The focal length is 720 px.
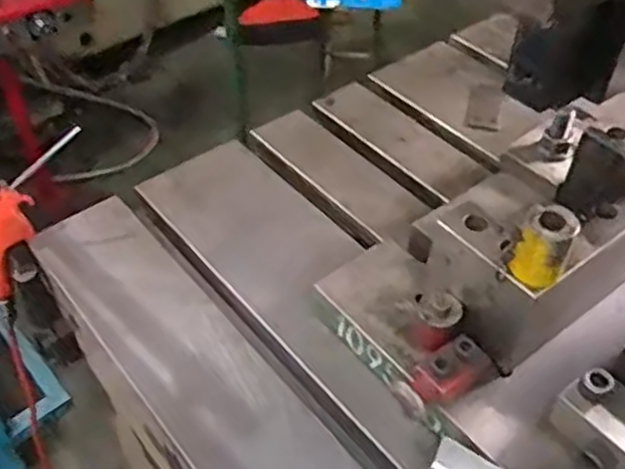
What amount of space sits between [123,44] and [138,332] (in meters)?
1.598

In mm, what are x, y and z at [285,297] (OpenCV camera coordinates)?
(-29, 65, 752)

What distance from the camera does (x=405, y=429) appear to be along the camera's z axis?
659mm

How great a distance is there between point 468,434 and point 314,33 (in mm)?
1840

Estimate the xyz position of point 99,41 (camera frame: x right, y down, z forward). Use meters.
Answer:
(-0.600, -0.542, 2.016)

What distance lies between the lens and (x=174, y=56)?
2157 mm

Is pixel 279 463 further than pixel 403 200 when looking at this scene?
No

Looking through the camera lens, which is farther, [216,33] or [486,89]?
[216,33]

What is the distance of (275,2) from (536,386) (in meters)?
1.801

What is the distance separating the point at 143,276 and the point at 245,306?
0.359 ft

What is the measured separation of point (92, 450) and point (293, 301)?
1.024 m

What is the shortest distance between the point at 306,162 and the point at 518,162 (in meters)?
0.250

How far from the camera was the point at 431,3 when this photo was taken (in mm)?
2241

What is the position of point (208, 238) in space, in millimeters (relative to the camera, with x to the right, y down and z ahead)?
(-115, 4, 796)

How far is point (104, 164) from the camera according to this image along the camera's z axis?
2033mm

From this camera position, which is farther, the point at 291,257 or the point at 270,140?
the point at 270,140

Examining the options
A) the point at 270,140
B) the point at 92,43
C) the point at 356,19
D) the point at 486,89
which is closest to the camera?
the point at 270,140

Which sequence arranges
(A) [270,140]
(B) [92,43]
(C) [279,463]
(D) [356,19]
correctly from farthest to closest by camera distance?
1. (D) [356,19]
2. (B) [92,43]
3. (A) [270,140]
4. (C) [279,463]

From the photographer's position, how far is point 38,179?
6.063ft

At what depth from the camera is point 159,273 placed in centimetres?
71.9

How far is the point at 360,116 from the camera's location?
89.8cm

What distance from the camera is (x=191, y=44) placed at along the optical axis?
2.162m

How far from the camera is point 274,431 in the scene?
64.1 cm
